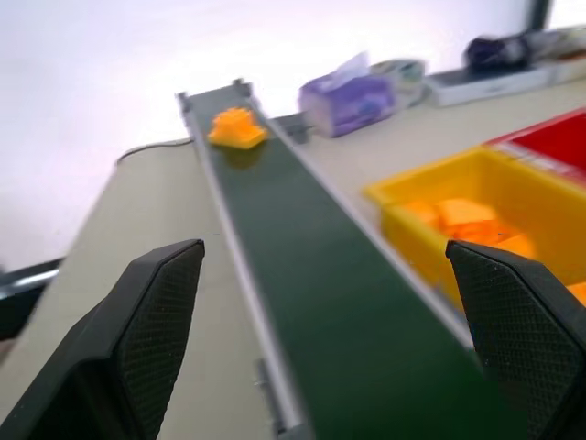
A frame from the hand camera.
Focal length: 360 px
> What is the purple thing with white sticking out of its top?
a pack of tissues
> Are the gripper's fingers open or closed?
The gripper's fingers are open, with a wide gap between them.
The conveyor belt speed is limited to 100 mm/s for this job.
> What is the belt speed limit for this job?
The belt speed limit is 100 mm/s.
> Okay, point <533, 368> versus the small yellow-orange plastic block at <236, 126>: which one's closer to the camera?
Point <533, 368>.
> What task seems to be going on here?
The gripper seems to be picking orange blocks off a conveyor belt and sorting them into bins.
